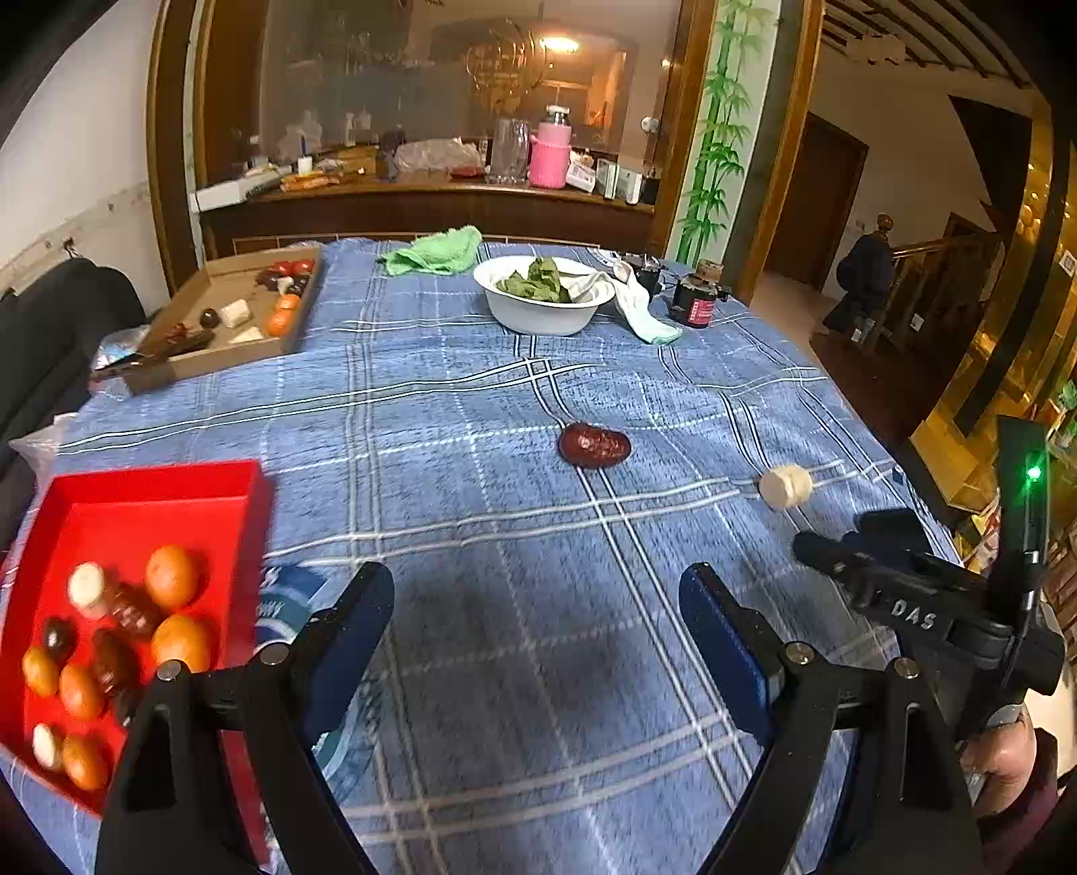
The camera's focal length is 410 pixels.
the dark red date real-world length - 5.1 centimetres
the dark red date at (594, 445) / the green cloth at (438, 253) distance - 41.5 centimetres
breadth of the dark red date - 3.0 centimetres
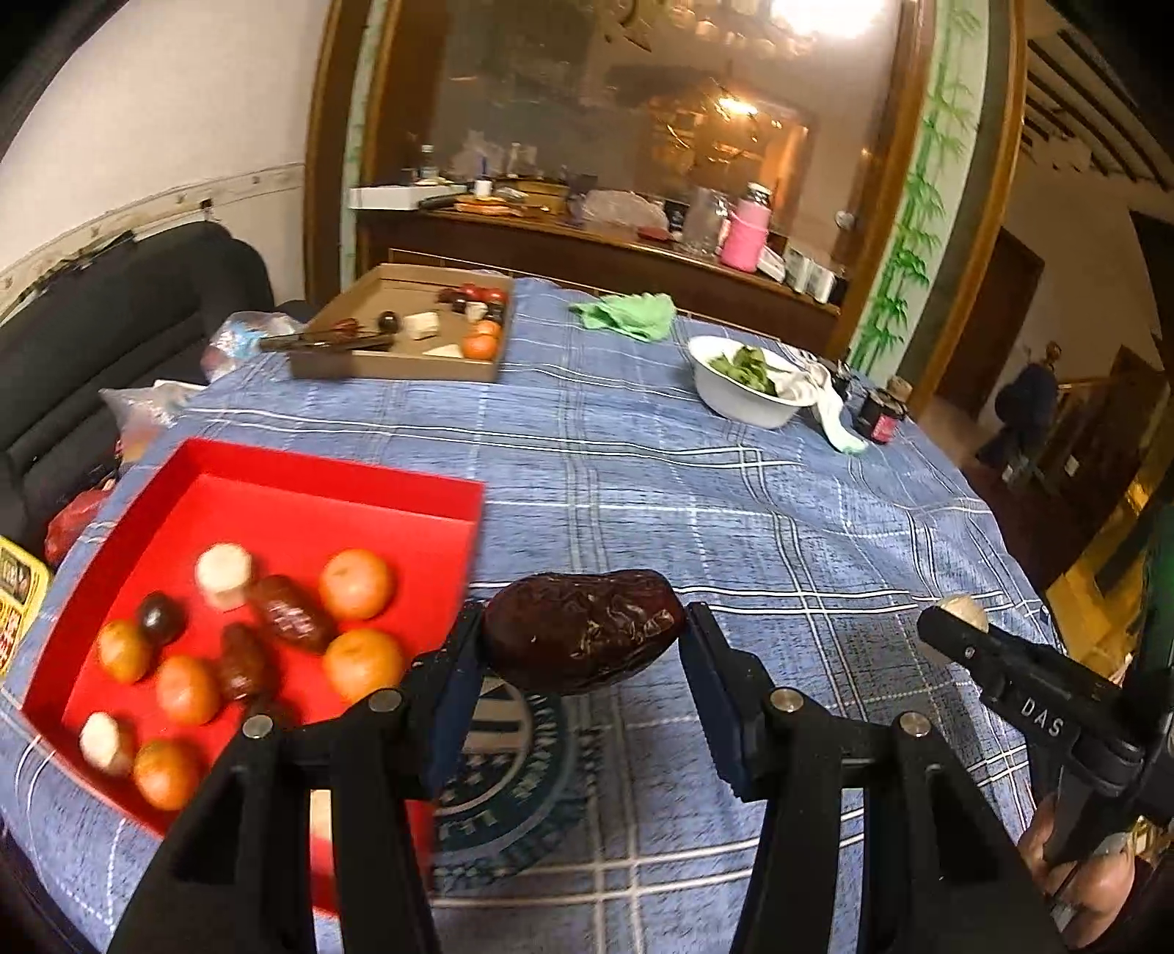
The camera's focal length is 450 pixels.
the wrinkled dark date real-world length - 4.9 centimetres
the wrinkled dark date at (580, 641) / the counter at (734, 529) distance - 24.5 centimetres
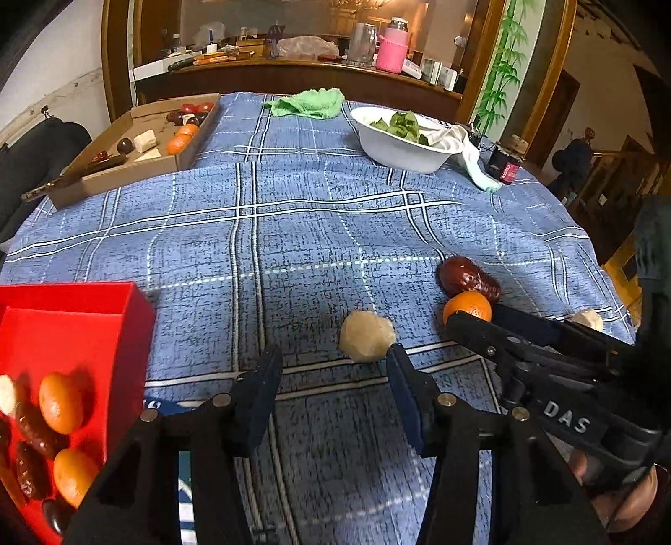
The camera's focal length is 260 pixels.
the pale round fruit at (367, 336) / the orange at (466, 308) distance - 6.7 centimetres
